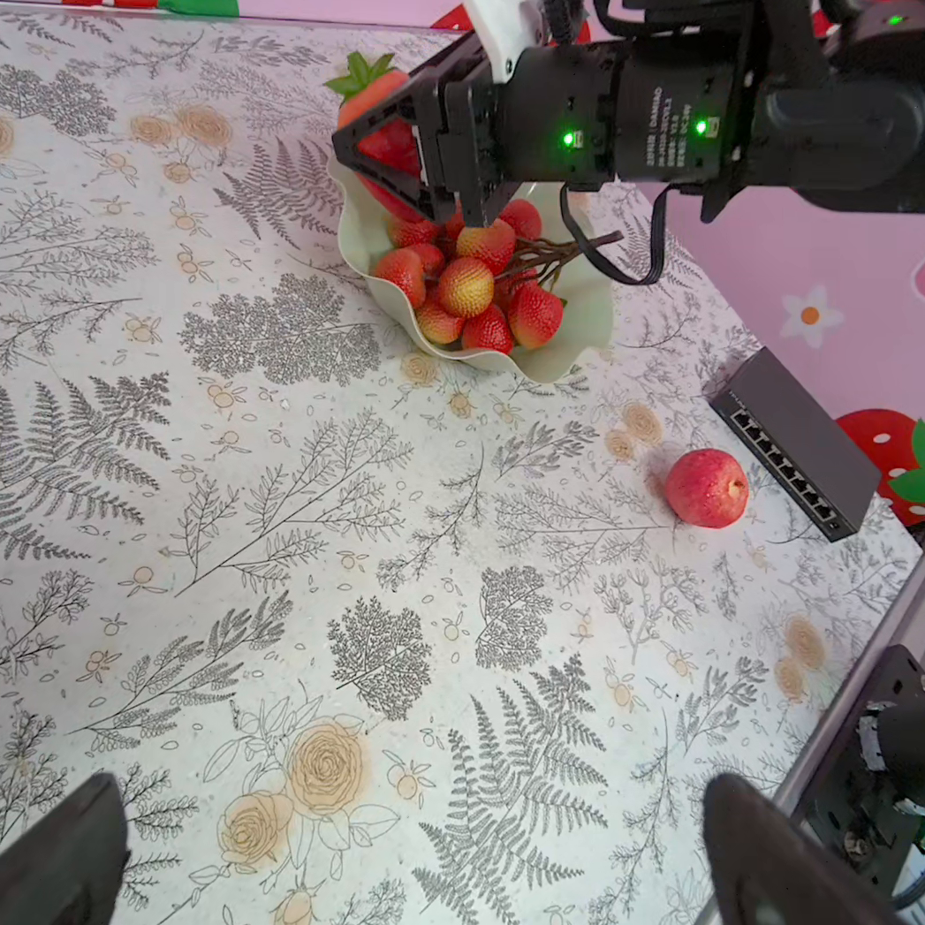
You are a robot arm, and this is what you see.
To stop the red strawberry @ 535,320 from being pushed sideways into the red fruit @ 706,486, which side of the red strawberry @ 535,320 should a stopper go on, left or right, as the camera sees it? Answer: right
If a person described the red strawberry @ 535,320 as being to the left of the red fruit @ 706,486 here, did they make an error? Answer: no
